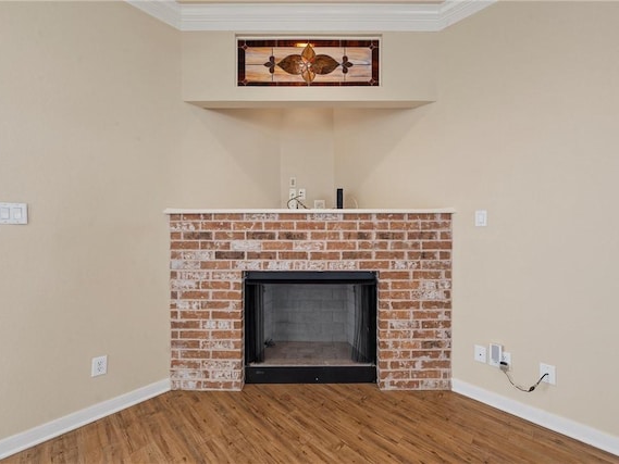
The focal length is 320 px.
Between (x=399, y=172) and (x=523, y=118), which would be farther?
(x=399, y=172)

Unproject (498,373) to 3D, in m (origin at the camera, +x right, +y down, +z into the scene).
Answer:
(1.21, 0.90, 2.08)

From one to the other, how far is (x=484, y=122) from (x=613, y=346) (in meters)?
1.44

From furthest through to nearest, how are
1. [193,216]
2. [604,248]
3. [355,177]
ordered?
[355,177] > [193,216] > [604,248]

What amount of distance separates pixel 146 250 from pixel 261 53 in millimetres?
1624

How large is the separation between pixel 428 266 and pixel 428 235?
223 mm

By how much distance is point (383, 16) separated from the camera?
229cm

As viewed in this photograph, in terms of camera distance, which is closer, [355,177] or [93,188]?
[93,188]

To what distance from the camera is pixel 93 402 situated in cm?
193

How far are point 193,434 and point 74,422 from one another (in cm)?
72

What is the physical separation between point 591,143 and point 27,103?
299 centimetres

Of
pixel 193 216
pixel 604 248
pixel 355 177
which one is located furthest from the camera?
pixel 355 177

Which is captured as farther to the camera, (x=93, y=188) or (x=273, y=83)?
(x=273, y=83)

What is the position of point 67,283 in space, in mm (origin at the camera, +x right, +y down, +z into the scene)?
(-1391, 294, 1845)

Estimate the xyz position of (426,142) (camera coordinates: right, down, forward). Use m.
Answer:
(0.87, -0.66, 2.42)

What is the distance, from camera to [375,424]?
188 cm

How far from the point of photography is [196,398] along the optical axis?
2155 millimetres

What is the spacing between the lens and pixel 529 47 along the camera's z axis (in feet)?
6.33

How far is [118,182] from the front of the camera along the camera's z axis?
80.4 inches

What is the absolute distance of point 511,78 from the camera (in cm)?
201

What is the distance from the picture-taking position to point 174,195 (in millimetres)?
2326

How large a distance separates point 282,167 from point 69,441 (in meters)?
2.49

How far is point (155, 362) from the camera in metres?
2.21
